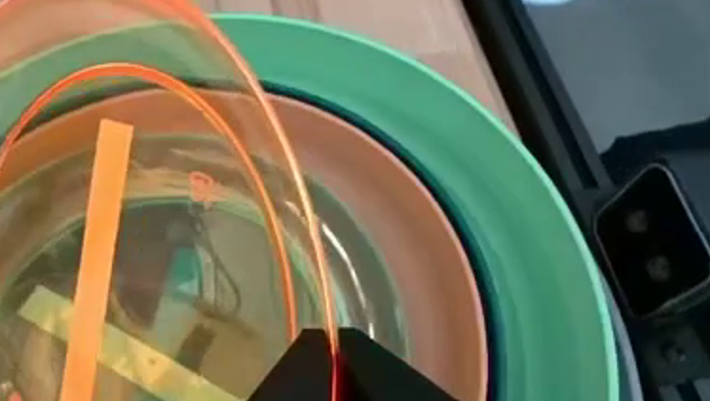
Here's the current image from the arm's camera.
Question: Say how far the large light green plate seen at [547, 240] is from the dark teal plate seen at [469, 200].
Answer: 32 mm

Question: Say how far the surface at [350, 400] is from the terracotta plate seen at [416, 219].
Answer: 130 mm

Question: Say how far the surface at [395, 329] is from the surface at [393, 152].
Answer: 64 mm

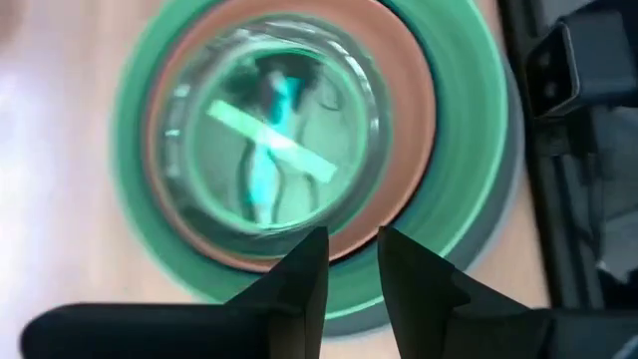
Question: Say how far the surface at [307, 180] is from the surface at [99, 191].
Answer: 189 mm

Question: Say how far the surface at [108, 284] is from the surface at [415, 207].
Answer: 245 mm

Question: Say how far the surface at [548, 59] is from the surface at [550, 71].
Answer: 7 mm

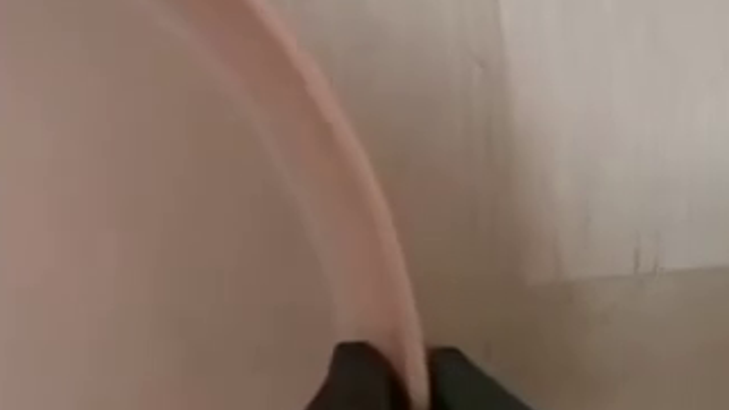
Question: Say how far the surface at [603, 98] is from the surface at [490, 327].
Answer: 35 mm

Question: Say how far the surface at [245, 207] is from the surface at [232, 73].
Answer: 19 mm

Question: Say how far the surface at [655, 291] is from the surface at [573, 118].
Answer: 27 mm

